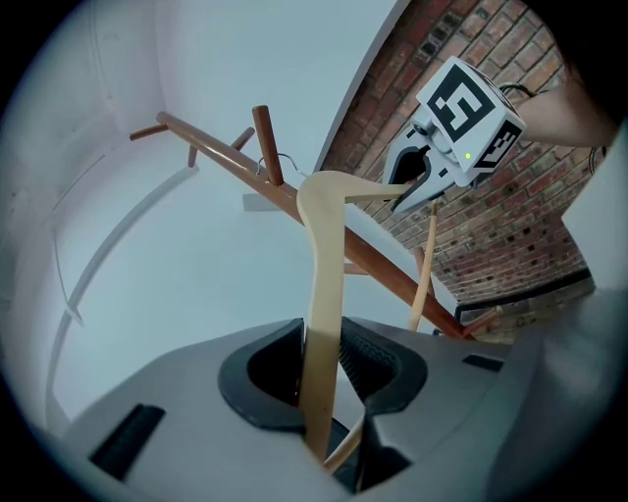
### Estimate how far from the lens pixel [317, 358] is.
8.7cm

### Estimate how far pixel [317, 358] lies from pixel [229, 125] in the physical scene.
101.1cm

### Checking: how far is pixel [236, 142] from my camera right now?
18.9cm

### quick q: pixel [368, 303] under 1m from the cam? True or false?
true

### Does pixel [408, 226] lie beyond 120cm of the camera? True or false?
false

